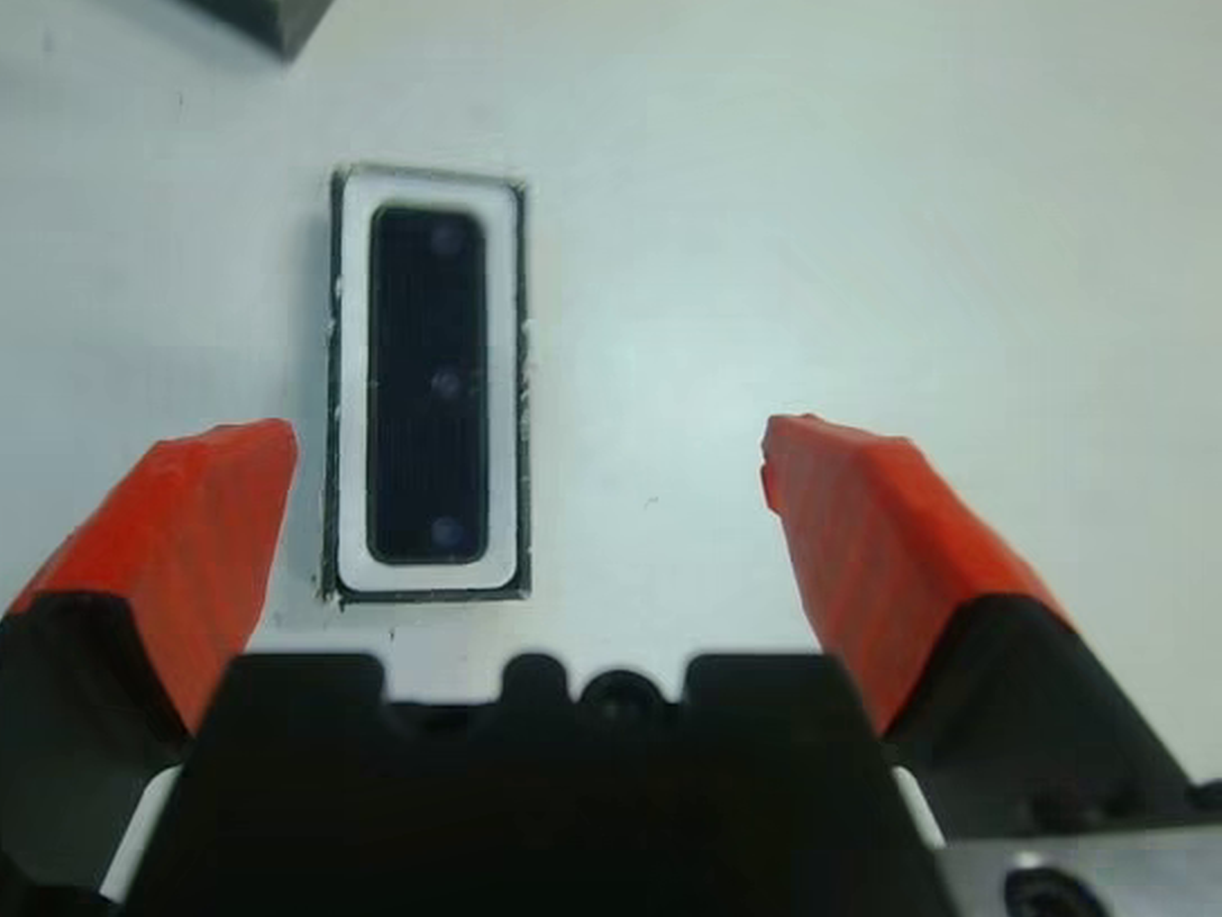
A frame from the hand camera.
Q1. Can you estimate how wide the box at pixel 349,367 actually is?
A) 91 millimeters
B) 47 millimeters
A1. B

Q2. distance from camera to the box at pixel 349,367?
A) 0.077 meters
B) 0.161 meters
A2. B

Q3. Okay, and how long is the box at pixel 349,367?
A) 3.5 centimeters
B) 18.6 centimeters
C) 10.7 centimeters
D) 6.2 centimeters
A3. C

